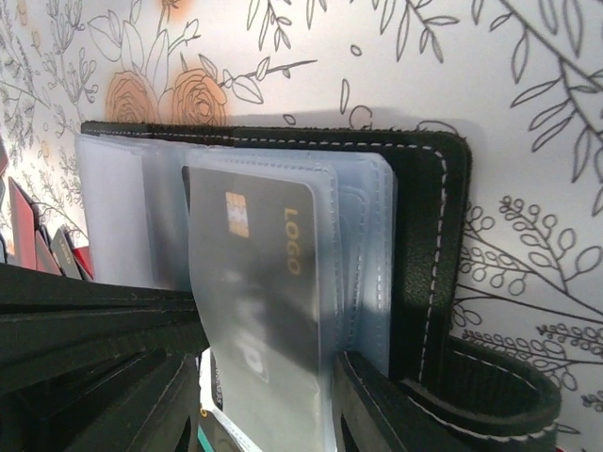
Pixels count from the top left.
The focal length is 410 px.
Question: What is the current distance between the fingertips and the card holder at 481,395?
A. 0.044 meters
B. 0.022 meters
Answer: A.

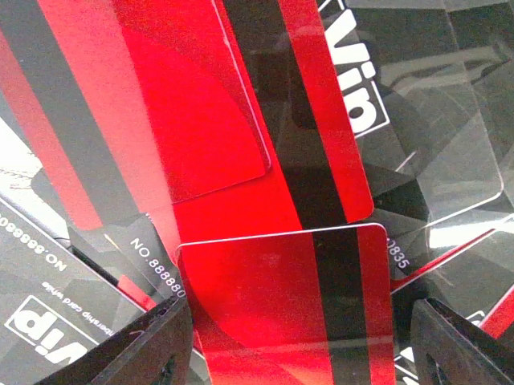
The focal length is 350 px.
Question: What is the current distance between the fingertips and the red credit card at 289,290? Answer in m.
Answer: 0.011 meters.

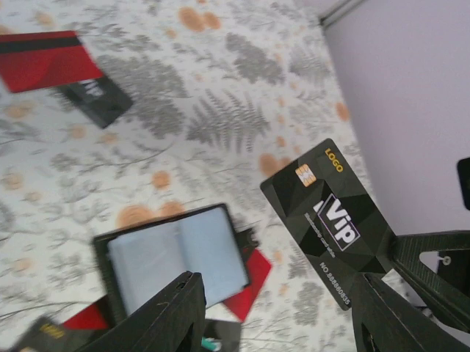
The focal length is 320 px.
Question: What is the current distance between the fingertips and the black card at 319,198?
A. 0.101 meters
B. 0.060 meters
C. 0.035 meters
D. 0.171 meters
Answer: A.

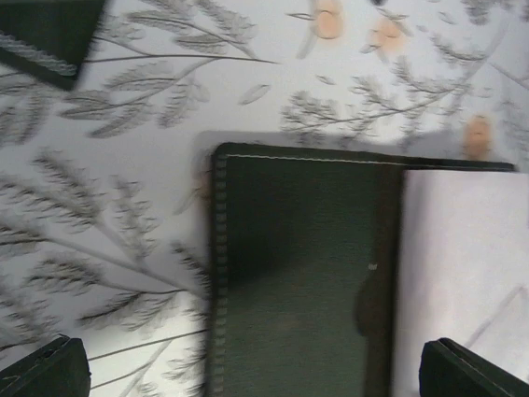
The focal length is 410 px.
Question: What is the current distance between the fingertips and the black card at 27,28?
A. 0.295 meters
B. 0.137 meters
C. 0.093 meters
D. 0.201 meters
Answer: C.

